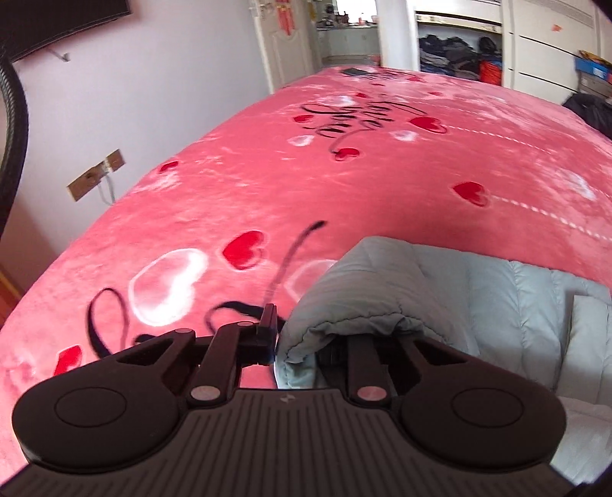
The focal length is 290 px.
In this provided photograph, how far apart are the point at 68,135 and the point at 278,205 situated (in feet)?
4.330

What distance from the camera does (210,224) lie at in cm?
31.9

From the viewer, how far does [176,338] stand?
0.086m

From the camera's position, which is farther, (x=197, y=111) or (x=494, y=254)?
(x=197, y=111)

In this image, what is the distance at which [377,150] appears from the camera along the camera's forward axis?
1.269 ft

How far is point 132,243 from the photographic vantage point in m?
0.320

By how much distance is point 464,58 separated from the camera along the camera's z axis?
1.493m

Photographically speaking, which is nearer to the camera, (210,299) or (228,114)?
(210,299)

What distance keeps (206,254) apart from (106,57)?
148.0 cm

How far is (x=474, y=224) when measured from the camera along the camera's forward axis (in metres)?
0.254

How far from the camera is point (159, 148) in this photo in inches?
60.17

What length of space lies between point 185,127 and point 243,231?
1662mm

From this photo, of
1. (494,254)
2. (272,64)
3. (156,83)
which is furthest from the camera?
(272,64)

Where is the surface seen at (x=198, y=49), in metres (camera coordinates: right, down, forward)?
(-0.621, -1.285, 1.528)

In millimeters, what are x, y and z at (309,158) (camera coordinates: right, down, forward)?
(26, -117, 393)

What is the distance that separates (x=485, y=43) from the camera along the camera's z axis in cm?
131.8

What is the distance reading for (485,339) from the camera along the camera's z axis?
14.8 centimetres

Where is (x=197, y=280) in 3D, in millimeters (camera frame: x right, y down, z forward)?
(-88, 37, 257)

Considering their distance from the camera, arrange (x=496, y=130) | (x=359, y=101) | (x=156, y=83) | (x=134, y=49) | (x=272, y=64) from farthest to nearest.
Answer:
(x=272, y=64), (x=156, y=83), (x=134, y=49), (x=359, y=101), (x=496, y=130)

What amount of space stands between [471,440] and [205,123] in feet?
6.774

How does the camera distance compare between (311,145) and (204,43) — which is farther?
(204,43)

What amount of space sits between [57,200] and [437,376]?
1506mm

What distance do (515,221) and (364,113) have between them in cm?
37.0
